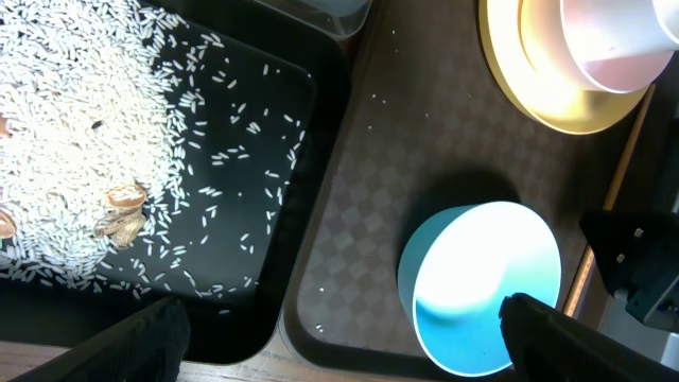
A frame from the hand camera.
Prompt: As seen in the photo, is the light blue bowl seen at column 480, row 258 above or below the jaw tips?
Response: The light blue bowl seen at column 480, row 258 appears above the jaw tips in the photo.

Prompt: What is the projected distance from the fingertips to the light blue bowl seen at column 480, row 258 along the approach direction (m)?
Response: I'd say 0.151 metres.

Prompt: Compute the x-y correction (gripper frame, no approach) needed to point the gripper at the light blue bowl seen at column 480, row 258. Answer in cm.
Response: It's 11.0 centimetres right and 9.5 centimetres down.

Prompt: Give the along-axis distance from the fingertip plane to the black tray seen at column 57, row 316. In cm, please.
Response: About 6.5 centimetres.

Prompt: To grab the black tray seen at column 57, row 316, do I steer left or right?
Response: Going by the photo, left.

